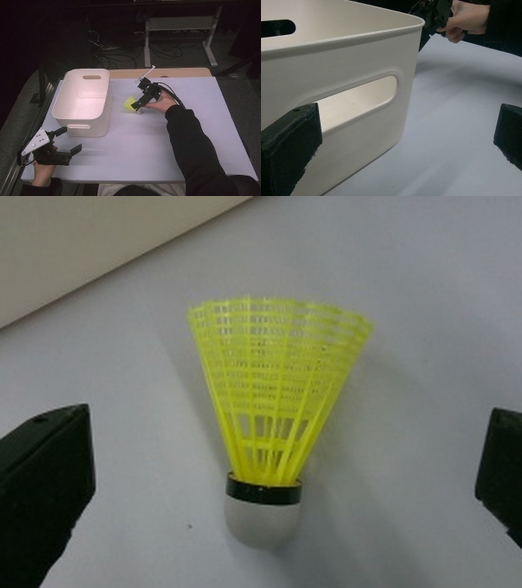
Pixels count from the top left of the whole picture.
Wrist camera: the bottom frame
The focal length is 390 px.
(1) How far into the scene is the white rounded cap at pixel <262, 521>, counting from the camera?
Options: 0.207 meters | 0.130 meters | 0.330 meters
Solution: 0.130 meters
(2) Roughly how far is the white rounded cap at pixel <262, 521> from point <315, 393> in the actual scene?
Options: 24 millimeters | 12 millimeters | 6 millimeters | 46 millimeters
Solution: 46 millimeters
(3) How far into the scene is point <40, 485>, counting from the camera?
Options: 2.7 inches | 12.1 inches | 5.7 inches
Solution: 2.7 inches
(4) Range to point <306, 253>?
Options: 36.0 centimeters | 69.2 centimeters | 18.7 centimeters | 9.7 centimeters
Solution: 18.7 centimeters
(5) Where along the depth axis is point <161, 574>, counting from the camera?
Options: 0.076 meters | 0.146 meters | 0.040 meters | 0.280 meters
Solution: 0.146 meters
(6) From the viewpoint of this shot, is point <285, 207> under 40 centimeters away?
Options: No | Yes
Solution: Yes
